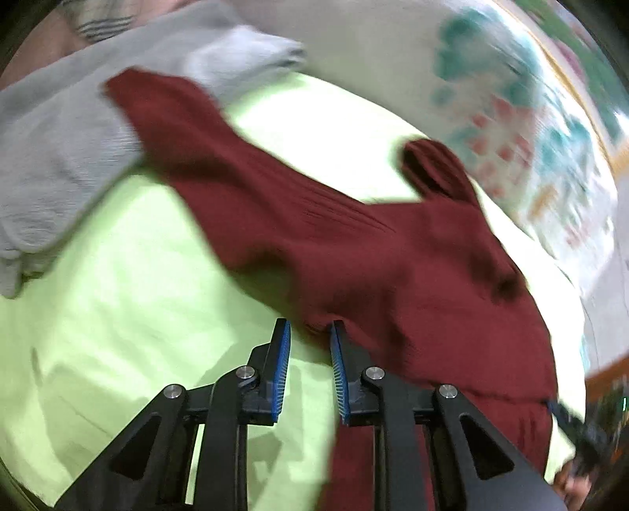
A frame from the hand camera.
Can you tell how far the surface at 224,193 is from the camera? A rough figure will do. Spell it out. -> nineteen centimetres
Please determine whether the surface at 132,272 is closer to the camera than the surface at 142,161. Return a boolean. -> true
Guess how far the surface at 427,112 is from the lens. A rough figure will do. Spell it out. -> thirty centimetres
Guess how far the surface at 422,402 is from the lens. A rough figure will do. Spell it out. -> seven centimetres
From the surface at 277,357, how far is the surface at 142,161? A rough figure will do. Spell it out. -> twenty-three centimetres
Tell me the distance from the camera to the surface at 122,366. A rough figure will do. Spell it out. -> twelve centimetres
